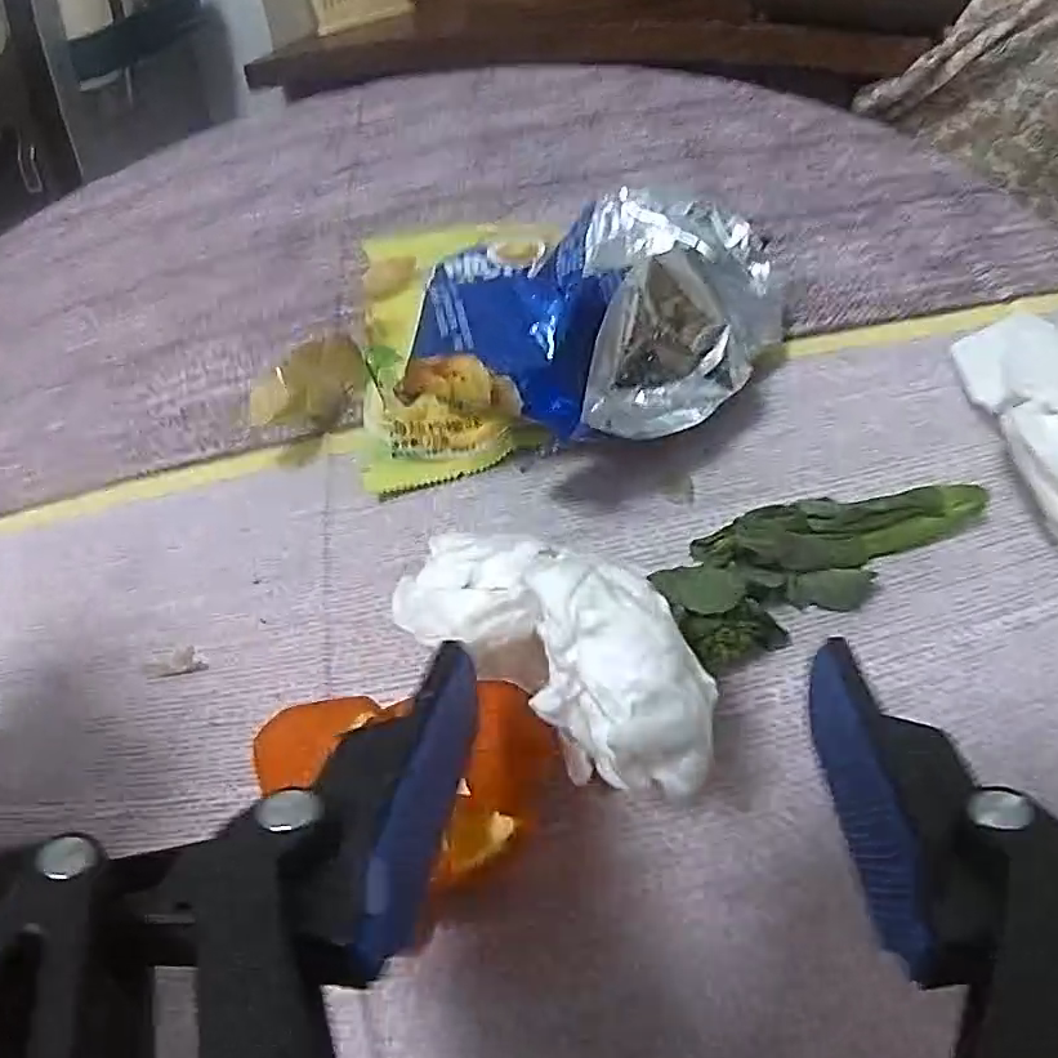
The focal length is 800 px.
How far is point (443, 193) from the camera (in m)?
0.375
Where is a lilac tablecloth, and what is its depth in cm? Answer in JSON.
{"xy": [643, 1043], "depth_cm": 11.5}
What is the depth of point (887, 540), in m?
0.192
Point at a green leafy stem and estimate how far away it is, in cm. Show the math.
Position in the image: (811, 553)
Edges: (800, 500), (856, 610)
Size in pixels = sqrt((856 - 800)**2 + (610 - 500)**2) = 123 px
Actual size ~ 3.1 cm
Distance from the camera = focal length * actual size / size in pixels = 800 * 3.1 / 123 = 20.2 cm
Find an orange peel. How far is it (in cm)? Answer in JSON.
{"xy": [513, 745], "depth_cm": 13.6}
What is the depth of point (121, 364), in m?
0.293
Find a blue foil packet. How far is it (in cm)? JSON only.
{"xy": [602, 321], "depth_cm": 20.0}
